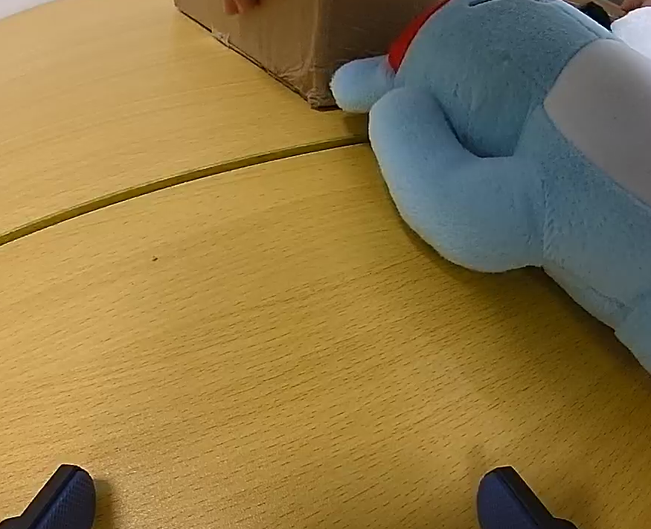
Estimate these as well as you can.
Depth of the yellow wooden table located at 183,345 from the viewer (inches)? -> Approximately 6.0 in.
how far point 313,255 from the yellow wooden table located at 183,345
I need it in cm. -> Approximately 6.5 cm.
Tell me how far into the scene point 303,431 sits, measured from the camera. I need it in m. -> Approximately 0.135 m.
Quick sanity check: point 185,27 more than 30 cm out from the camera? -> Yes.
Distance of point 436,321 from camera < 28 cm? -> Yes.
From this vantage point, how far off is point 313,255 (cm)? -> Approximately 18.7 cm.
